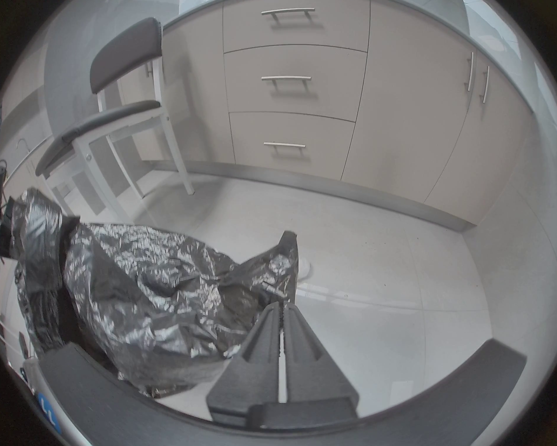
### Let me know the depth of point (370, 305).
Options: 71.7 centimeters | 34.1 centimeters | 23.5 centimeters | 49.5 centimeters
34.1 centimeters

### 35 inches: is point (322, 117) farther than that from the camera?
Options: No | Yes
No

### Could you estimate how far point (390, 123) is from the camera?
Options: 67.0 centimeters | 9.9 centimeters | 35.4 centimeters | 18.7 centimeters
35.4 centimeters

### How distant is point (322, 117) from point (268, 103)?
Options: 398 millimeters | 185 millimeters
185 millimeters

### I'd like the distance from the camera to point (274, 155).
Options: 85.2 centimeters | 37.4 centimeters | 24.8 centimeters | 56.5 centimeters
56.5 centimeters

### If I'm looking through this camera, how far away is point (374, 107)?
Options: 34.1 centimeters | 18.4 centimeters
34.1 centimeters

